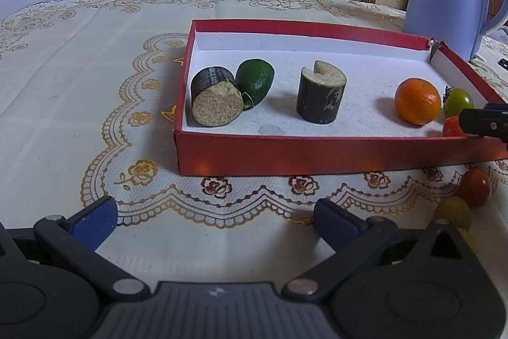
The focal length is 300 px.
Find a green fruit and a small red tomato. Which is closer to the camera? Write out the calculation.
Green fruit: pixel (254, 77), depth ≈ 21.3 cm
Small red tomato: pixel (451, 126), depth ≈ 18.3 cm
Compare the depths: 18.3 < 21.3
Closer to the camera: small red tomato
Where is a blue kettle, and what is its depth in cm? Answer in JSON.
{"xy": [447, 8], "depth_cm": 33.2}
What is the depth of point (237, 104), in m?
0.193
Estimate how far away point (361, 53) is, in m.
0.308
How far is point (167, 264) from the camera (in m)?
0.127
